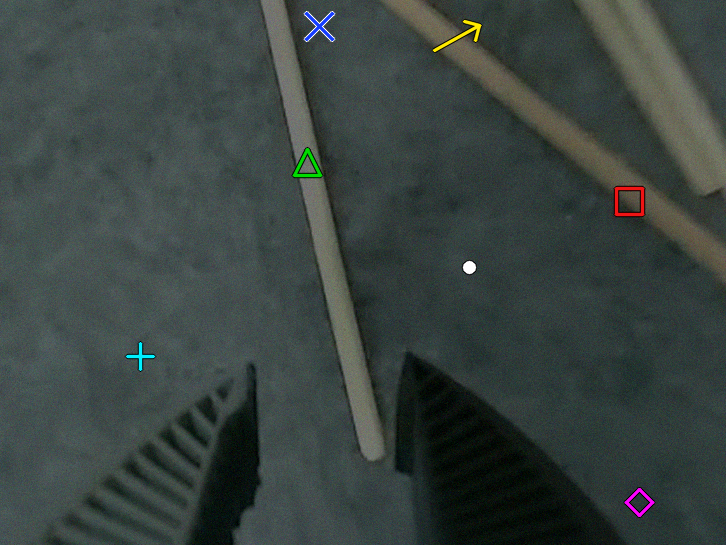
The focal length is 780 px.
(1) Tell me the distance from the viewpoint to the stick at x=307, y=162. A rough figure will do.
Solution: 175 millimetres
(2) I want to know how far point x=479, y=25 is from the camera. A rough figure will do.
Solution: 176 millimetres
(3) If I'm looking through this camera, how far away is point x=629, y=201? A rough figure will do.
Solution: 174 millimetres
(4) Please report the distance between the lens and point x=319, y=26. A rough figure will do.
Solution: 178 millimetres
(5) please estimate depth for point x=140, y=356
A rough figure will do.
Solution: 177 millimetres
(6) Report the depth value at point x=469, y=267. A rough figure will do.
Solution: 175 millimetres
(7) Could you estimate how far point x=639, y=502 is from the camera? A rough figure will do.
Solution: 173 millimetres
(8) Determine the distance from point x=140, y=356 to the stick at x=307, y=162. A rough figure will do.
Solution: 58 millimetres
